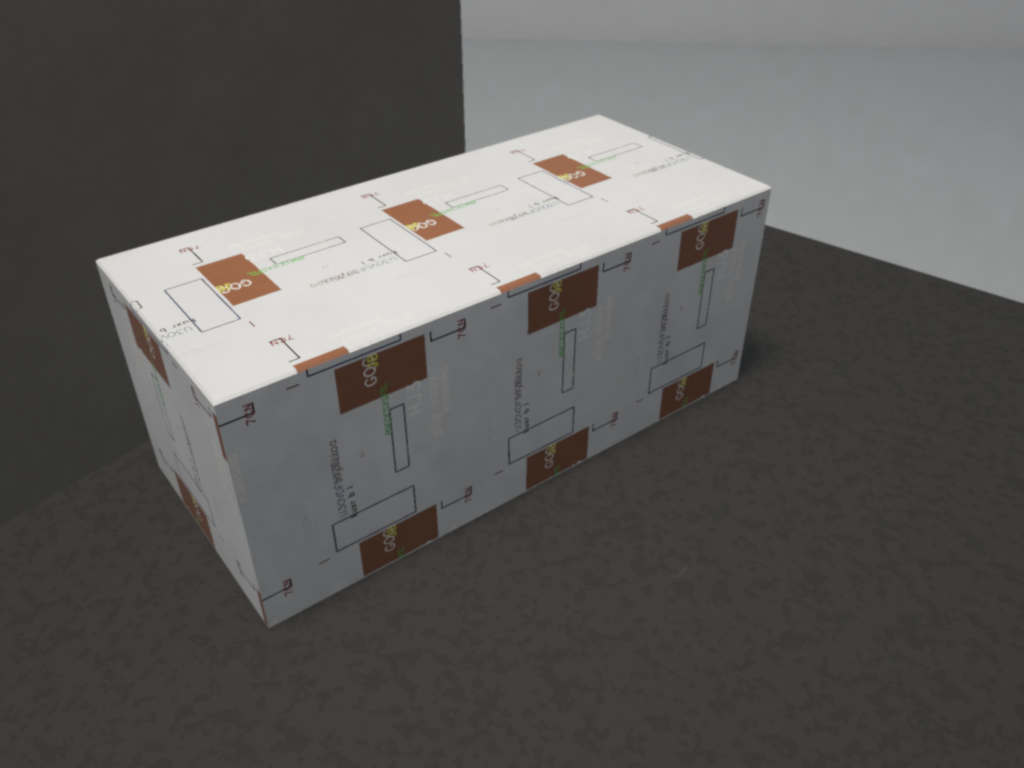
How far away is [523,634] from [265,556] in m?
0.087

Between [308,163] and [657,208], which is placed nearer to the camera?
[657,208]

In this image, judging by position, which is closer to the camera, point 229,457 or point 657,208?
point 229,457

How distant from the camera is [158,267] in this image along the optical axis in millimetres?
306

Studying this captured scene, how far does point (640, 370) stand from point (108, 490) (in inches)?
8.46

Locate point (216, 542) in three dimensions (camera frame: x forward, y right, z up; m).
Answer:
(0.322, -0.105, -0.056)

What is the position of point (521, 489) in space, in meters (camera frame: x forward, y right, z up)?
(0.351, 0.004, -0.041)

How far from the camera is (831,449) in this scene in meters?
0.375

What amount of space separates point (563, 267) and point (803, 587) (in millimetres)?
139

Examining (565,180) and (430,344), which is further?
(565,180)

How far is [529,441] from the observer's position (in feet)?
1.115

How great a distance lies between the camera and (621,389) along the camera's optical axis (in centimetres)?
36.1

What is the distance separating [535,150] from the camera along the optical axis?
387 millimetres

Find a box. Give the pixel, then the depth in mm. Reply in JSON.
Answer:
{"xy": [430, 343], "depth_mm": 284}

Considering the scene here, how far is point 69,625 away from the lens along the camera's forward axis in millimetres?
303

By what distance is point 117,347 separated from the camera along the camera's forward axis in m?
0.508

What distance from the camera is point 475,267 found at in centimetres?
30.5

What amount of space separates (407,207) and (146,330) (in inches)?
4.24
